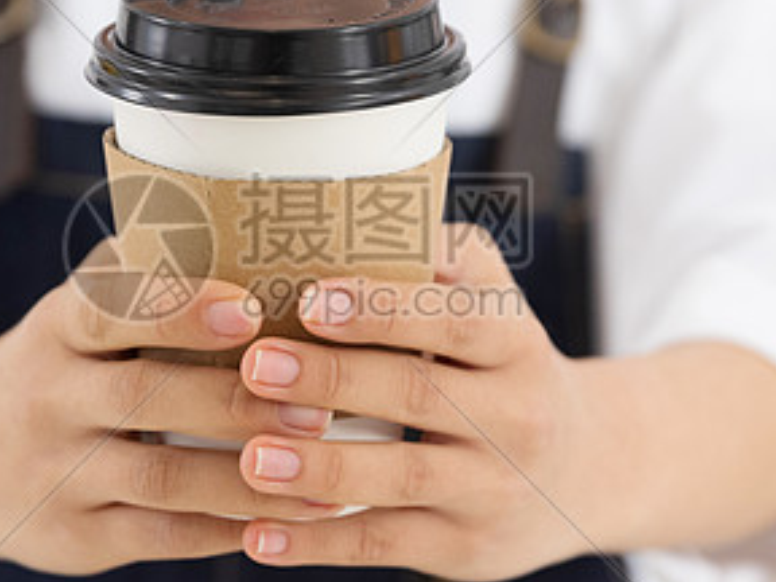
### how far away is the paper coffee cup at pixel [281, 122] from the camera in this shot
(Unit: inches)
It's 29.5 inches away.

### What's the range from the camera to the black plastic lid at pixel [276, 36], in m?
Close to 0.748 metres.

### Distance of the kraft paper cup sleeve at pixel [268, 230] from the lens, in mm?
I'd estimate 761 millimetres.

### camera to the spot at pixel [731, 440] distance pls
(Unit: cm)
The camera is 101.1 centimetres from the spot at pixel [731, 440].

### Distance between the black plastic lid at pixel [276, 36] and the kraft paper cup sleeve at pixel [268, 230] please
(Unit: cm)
Close to 4.8 centimetres.

